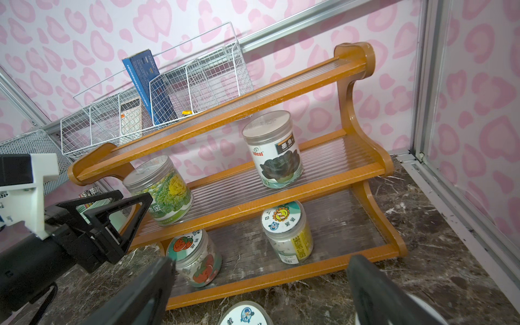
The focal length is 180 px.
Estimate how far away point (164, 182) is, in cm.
32.6
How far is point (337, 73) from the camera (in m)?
0.24
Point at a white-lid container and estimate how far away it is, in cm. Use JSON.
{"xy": [246, 312], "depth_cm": 25.3}
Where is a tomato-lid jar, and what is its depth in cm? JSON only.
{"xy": [192, 251], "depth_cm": 34.7}
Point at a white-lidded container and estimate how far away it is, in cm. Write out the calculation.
Location: (286, 227)
Edges: (269, 240), (309, 227)
Size in pixels = √((309 - 269)² + (240 - 227)²) = 42 px
Physical size ≈ 7.8 cm
Depth = focal length × physical size / size in pixels = 180 × 7.8 / 42 = 33.4 cm
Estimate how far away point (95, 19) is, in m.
0.49
